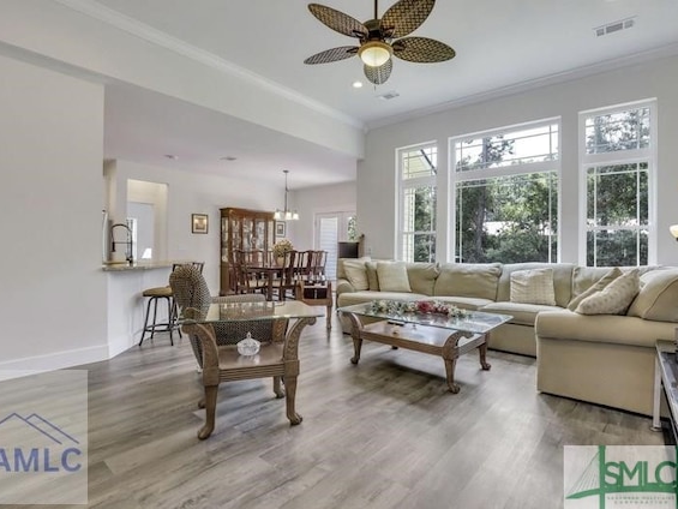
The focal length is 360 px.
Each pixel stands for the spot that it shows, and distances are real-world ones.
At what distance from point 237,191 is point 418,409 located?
7.21 meters

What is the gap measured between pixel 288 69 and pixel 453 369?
11.9ft

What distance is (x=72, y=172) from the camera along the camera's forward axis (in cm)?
316

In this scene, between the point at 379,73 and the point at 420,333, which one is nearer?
the point at 379,73

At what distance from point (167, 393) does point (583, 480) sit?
8.74 ft

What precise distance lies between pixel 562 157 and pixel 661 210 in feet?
3.86

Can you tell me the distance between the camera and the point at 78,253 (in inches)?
127

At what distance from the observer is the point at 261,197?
355 inches

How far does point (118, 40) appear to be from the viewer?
323cm

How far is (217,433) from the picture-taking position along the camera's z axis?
7.00 ft

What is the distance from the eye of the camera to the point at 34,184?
296 centimetres

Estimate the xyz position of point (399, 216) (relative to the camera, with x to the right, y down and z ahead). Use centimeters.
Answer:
(100, -63, 601)

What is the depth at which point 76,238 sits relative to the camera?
3199mm

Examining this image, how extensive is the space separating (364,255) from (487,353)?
9.37 feet

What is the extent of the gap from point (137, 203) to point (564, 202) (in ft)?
25.5

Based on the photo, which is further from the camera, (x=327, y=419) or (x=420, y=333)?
(x=420, y=333)

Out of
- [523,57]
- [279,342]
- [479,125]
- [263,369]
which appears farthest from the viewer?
[479,125]

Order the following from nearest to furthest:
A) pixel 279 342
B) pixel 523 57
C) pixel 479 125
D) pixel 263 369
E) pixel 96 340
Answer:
pixel 263 369 < pixel 279 342 < pixel 96 340 < pixel 523 57 < pixel 479 125

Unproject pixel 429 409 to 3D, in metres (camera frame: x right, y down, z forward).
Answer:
(0.63, 1.09, 2.52)

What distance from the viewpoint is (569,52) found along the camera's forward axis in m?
3.90

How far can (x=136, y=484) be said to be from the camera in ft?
5.45

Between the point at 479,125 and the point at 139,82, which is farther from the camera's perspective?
the point at 479,125

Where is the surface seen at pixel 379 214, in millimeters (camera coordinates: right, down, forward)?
(692, -688, 6151)
